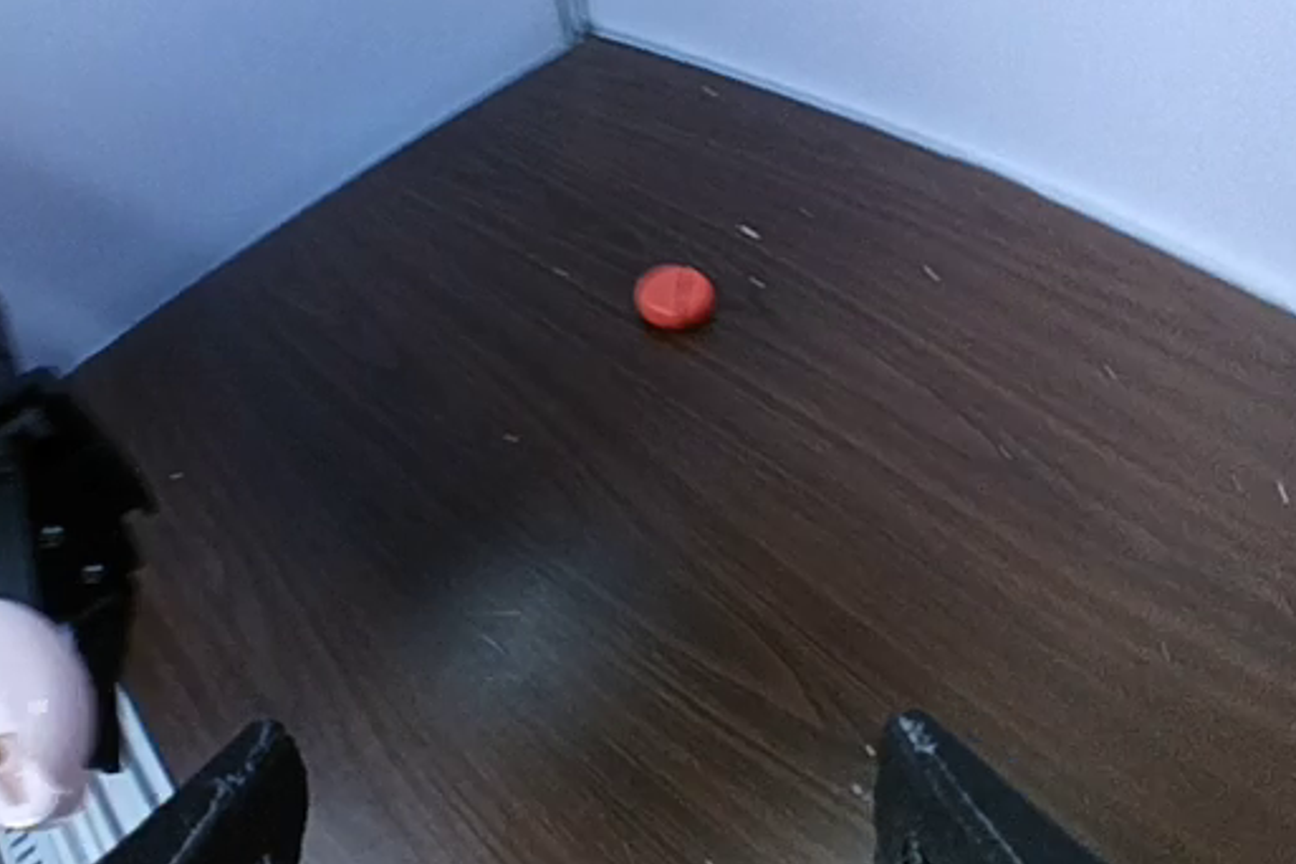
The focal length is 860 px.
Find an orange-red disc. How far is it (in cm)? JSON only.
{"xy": [673, 294], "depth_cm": 56.8}
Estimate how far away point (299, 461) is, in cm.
54.2
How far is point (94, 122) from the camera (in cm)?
65.3
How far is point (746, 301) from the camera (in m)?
0.571
